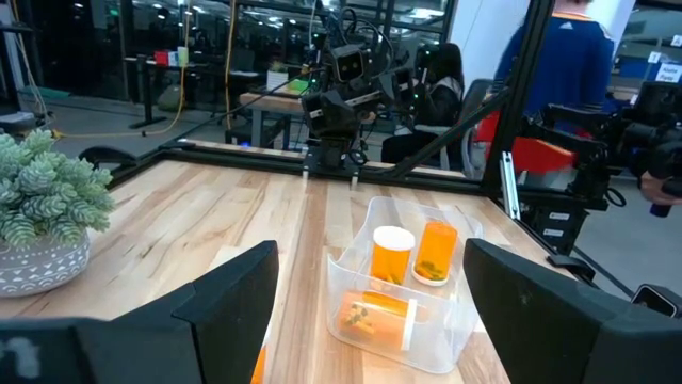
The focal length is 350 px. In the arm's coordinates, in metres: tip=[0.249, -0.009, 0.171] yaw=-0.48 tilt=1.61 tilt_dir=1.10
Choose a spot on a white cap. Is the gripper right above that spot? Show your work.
White cap: pixel (394, 239)
Going straight down, the gripper lands: below the image
Error right in the image ≈ 0.059 m
Error up in the image ≈ 0.252 m
Image right, in the arm's axes = (cos(yaw), sin(yaw)) = (cos(-0.48), sin(-0.48)) = (0.887, -0.462)
Image up, in the arm's axes = (-sin(yaw), cos(yaw)) = (0.462, 0.887)
Move = error right · image right + error up · image up = 0.059 · (0.887, -0.462) + 0.252 · (0.462, 0.887) = (0.169, 0.196) m
Goal = tip + move = (0.249, -0.009) + (0.169, 0.196) = (0.418, 0.187) m
Length of the move = √(0.169² + 0.196²) = 0.259 m
Lined up (within 0.02 m)? 0.259 ≥ 0.02, so no
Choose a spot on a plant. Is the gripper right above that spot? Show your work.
Plant: pixel (55, 201)
Going straight down, the gripper lands: below the image
Error right in the image ≈ -0.257 m
Error up in the image ≈ 0.185 m
Image right, in the arm's axes = (cos(yaw), sin(yaw)) = (cos(-0.48), sin(-0.48)) = (0.887, -0.462)
Image up, in the arm's axes = (-sin(yaw), cos(yaw)) = (0.462, 0.887)
Move = error right · image right + error up · image up = -0.257 · (0.887, -0.462) + 0.185 · (0.462, 0.887) = (-0.142, 0.283) m
Goal = tip + move = (0.249, -0.009) + (-0.142, 0.283) = (0.107, 0.274) m
Length of the move = √((-0.142)² + 0.283²) = 0.317 m
Lined up (within 0.02 m)? 0.317 ≥ 0.02, so no
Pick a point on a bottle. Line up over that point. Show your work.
Bottle: pixel (429, 268)
Going straight down, the gripper lands: below the image
Error right in the image ≈ 0.117 m
Error up in the image ≈ 0.283 m
Image right, in the arm's axes = (cos(yaw), sin(yaw)) = (cos(-0.48), sin(-0.48)) = (0.887, -0.462)
Image up, in the arm's axes = (-sin(yaw), cos(yaw)) = (0.462, 0.887)
Move = error right · image right + error up · image up = 0.117 · (0.887, -0.462) + 0.283 · (0.462, 0.887) = (0.235, 0.197) m
Goal = tip + move = (0.249, -0.009) + (0.235, 0.197) = (0.484, 0.188) m
Length of the move = √(0.235² + 0.197²) = 0.307 m
Lined up already (within 0.02 m)? 0.307 ≥ 0.02, so no
